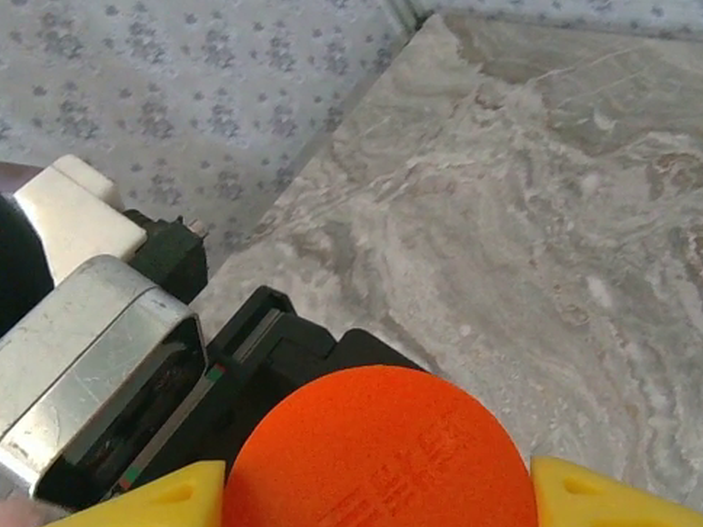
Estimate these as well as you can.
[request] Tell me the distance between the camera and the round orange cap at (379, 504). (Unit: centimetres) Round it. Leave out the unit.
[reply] 8
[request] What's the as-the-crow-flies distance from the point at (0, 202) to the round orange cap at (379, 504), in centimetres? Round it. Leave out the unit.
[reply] 15
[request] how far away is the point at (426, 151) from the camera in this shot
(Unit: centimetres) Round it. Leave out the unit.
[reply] 64
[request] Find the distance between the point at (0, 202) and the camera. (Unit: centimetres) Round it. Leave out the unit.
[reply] 17
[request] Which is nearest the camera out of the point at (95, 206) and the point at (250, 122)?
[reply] point at (95, 206)
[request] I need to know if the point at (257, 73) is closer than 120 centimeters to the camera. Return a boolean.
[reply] true
